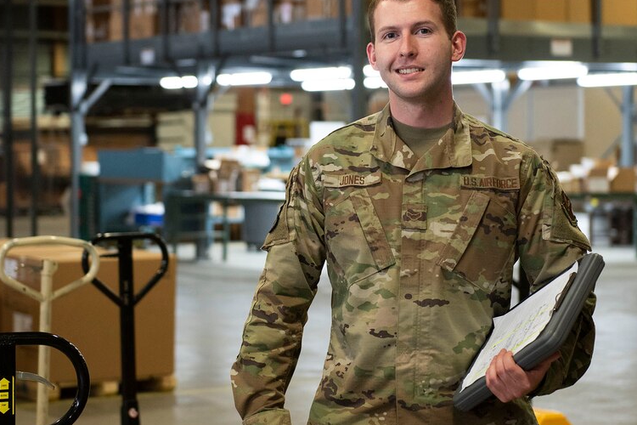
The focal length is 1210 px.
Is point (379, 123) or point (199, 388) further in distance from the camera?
point (199, 388)

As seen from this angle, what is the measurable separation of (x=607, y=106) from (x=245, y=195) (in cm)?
1363

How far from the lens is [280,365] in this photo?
2.49m

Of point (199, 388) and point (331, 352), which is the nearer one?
point (331, 352)

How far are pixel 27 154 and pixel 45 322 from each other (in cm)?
2241

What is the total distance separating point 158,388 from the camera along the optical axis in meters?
7.63

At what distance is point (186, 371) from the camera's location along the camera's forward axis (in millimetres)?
8400

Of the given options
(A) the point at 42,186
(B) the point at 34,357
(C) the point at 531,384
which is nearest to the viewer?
(C) the point at 531,384

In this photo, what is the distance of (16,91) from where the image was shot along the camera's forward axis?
28749mm

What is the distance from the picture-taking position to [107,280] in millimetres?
7319

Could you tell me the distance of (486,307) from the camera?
97.6 inches

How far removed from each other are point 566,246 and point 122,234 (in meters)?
2.90

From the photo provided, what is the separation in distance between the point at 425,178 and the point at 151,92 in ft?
77.8

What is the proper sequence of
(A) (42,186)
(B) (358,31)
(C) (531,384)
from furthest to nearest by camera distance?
(A) (42,186), (B) (358,31), (C) (531,384)

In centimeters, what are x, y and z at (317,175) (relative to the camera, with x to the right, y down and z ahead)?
(0, -8, 255)

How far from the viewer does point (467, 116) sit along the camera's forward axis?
8.64ft

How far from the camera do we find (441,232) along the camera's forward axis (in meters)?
2.45

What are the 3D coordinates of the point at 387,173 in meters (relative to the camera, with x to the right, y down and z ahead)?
(0.14, -0.08, 2.50)

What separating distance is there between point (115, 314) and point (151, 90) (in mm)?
19036

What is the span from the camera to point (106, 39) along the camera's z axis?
18.7 meters

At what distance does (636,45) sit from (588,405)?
387 inches

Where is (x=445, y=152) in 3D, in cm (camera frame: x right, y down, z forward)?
(26, -12, 249)

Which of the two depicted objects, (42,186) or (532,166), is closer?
(532,166)
